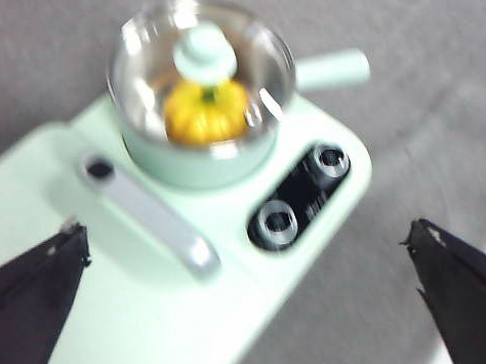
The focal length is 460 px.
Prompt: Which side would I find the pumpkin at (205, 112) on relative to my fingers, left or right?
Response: left

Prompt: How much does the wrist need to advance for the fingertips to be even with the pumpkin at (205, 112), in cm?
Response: 28.2 centimetres

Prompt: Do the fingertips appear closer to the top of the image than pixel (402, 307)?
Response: yes

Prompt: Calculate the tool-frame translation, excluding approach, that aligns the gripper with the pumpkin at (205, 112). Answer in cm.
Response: left 4.0 centimetres, down 6.2 centimetres

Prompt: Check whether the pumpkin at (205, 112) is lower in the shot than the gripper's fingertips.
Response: no

